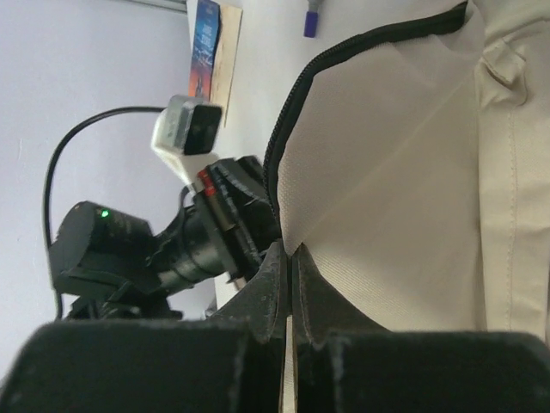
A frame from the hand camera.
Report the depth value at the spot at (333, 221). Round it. 0.14 m.
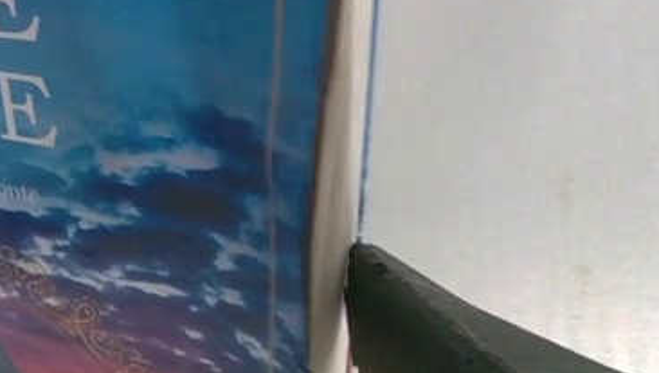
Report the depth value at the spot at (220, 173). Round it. 0.13 m.
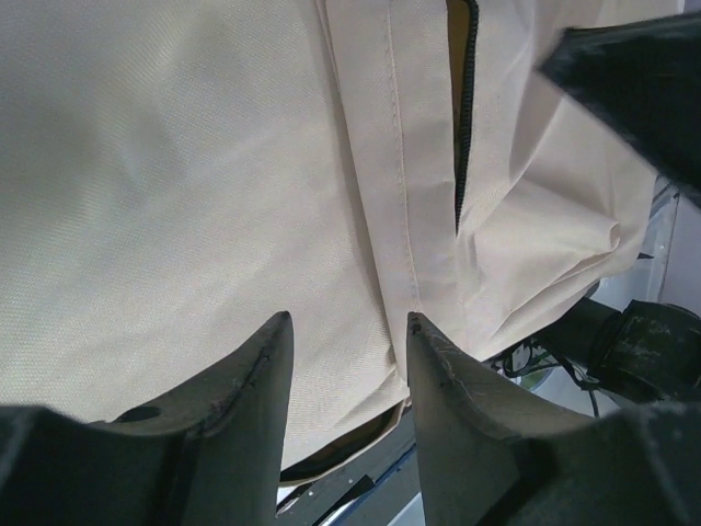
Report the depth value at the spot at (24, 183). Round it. 0.13 m.
